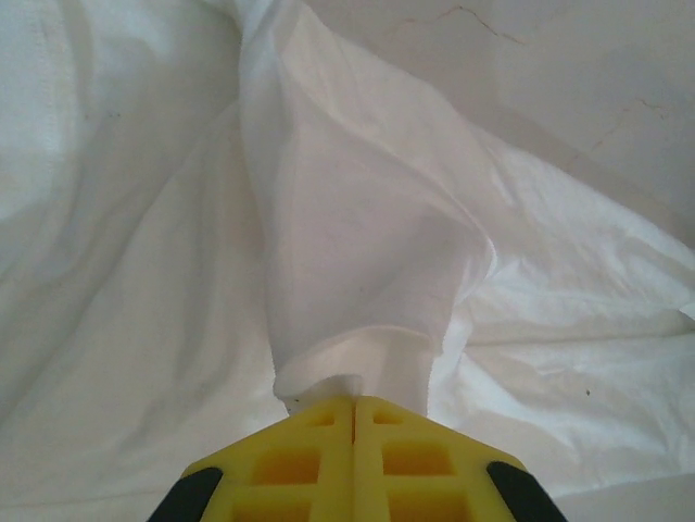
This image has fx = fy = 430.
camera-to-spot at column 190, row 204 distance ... 19 cm
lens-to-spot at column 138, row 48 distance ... 18 cm
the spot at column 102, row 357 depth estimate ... 17 cm
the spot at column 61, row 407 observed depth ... 17 cm
